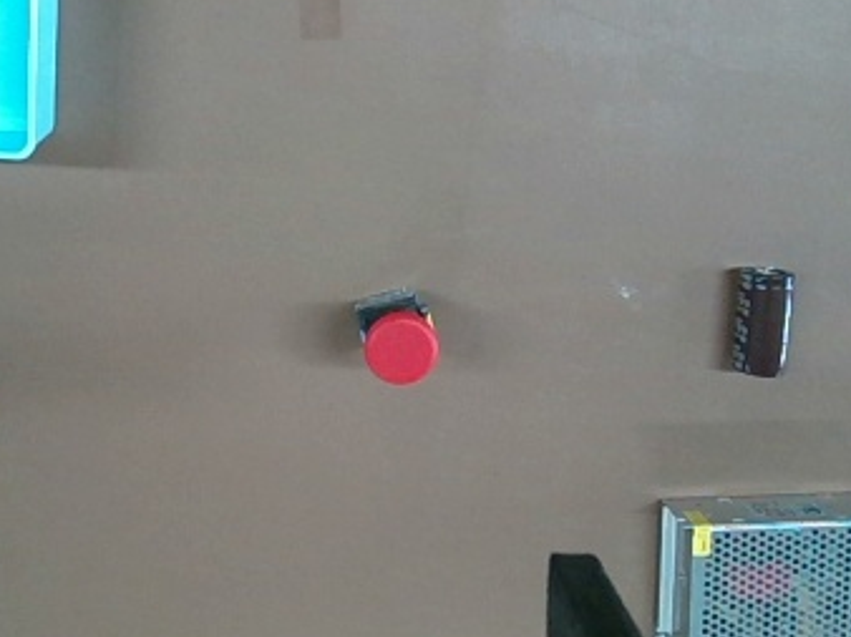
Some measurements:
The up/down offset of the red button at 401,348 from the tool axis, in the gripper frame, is 3.9 centimetres down.
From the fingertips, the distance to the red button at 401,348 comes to 34.7 centimetres.
